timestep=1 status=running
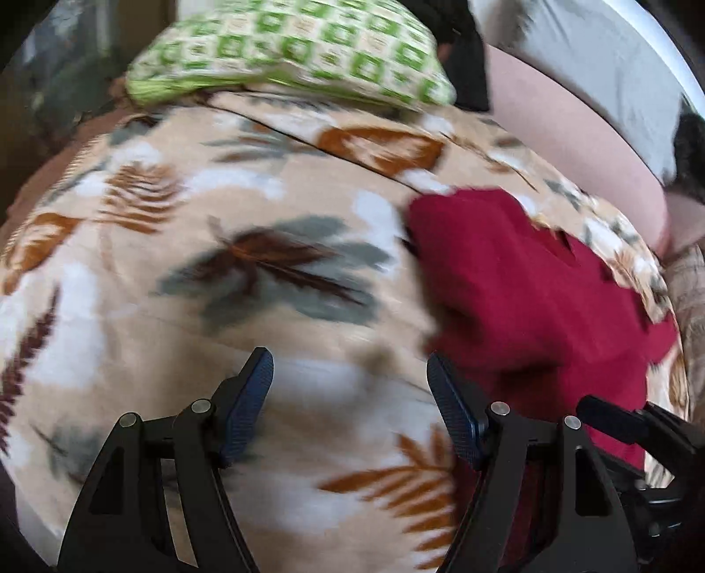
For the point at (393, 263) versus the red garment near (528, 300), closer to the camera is the red garment near (528, 300).
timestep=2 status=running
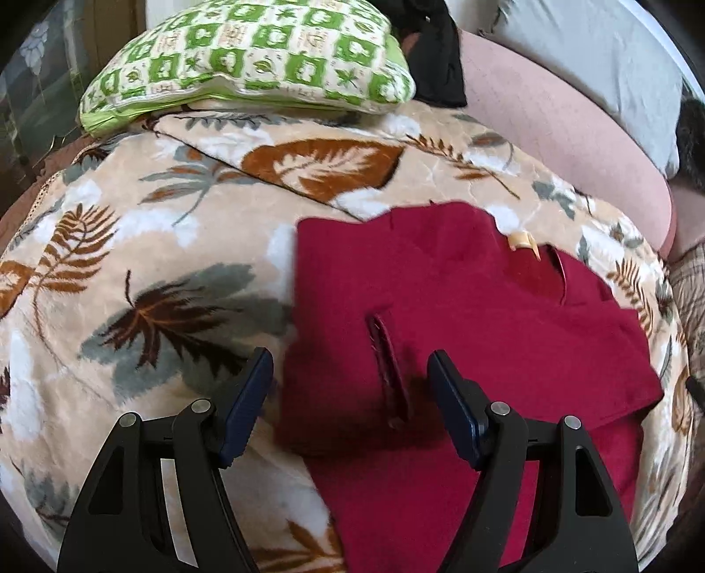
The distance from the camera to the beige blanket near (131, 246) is 17.7 cm.
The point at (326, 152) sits 25.4 cm from the camera.
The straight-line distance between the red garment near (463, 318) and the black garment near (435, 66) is 38.0 cm.
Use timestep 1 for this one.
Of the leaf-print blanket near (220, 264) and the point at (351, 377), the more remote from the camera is the leaf-print blanket near (220, 264).
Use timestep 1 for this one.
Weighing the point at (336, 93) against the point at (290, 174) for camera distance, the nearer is the point at (290, 174).
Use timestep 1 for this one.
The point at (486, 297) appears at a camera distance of 15.7 cm.
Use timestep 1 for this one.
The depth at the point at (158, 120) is 26.7 cm.
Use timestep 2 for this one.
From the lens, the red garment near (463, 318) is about 15.8 cm away.
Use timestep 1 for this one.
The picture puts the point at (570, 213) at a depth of 29.8 cm.
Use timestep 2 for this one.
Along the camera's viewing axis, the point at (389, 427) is 11.7 cm out.
